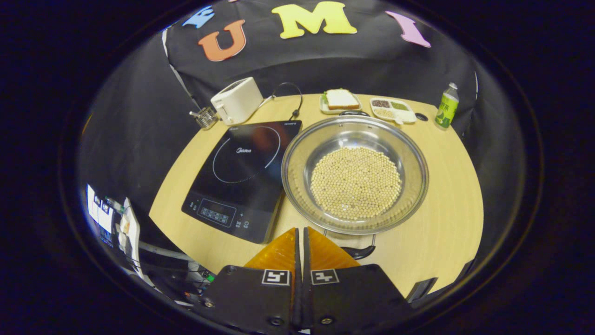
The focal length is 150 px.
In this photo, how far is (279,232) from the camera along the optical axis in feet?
0.908

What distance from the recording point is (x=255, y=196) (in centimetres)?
27.7

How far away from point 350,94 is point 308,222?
1.693 feet

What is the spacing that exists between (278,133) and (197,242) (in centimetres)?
39.4

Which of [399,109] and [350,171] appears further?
[399,109]

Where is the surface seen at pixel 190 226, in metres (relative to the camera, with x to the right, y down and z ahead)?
(-0.298, 0.174, 0.306)

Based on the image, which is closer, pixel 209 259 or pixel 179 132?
pixel 209 259

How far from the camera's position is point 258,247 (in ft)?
0.862

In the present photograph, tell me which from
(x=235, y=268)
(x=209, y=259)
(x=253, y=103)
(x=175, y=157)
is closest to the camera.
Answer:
(x=235, y=268)

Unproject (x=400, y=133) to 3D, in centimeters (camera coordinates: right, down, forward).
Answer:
(22.8, -9.5, 27.0)

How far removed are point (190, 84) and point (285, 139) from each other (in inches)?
36.75

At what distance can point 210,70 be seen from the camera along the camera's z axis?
57.0cm

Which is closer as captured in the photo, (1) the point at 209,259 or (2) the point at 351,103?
(1) the point at 209,259

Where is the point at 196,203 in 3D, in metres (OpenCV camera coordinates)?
(-0.237, 0.085, 0.285)

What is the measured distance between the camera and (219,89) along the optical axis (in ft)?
2.287

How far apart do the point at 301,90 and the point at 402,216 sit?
0.765 meters

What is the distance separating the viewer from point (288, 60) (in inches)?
21.29

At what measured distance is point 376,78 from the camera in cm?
52.0

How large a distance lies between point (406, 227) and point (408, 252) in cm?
6.1

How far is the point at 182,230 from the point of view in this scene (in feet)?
0.991

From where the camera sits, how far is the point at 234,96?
45.7 cm

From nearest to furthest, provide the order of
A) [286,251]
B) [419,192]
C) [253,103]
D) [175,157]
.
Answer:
[286,251]
[419,192]
[253,103]
[175,157]

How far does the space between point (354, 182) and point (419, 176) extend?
14.2 cm
